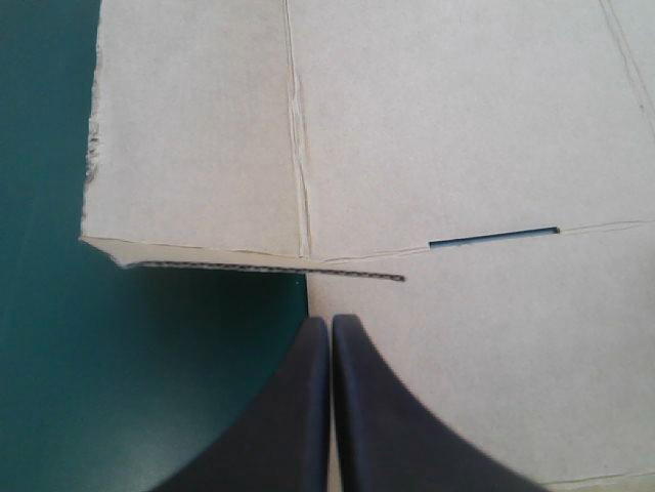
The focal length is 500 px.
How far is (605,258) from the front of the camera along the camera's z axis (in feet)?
0.771

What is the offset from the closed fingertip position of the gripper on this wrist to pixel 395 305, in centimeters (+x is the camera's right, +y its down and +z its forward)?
(3.2, 0.8, 11.6)

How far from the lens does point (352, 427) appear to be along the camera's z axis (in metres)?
0.074

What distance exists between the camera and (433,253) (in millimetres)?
243

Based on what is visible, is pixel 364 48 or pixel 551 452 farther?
pixel 364 48

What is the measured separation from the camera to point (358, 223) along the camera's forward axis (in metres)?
0.252

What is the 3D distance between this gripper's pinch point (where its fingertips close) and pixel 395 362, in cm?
11.6

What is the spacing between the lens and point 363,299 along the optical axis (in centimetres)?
23.8

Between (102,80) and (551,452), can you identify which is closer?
(551,452)

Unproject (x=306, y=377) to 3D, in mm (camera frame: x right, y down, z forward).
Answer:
(-3, 27, 88)

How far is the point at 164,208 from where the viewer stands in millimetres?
264

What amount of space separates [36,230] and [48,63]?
108 millimetres

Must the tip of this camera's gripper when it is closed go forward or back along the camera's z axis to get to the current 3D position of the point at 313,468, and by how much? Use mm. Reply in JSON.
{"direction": "back", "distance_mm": 58}

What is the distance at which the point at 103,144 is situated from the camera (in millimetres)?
281

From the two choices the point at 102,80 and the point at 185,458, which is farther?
the point at 102,80

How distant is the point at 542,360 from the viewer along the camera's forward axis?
0.729 ft

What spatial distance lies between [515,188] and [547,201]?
0.052 feet

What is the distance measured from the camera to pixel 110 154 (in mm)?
279

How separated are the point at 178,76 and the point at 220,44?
1.22 inches

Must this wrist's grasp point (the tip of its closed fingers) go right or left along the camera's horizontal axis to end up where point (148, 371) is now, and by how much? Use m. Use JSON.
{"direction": "left", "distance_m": 0.082}

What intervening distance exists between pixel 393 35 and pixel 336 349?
0.766ft

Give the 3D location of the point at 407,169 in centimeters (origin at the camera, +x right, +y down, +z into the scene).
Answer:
(4.3, -2.6, 26.0)

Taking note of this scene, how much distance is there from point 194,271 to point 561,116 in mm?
202

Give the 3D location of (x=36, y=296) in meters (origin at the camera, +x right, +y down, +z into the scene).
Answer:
(-0.142, 0.038, 0.253)

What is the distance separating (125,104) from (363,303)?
177 mm
